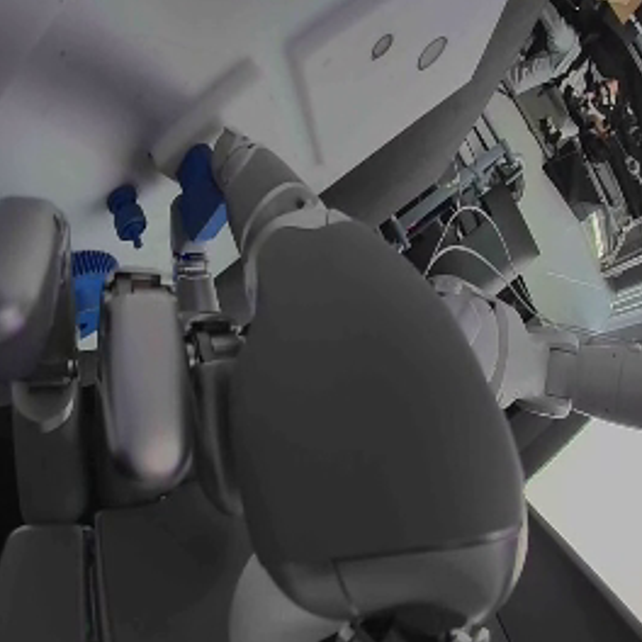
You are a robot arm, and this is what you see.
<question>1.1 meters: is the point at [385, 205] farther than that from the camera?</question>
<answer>no</answer>
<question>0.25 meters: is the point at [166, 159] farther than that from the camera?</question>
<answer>no</answer>
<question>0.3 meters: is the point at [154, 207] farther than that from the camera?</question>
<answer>no</answer>
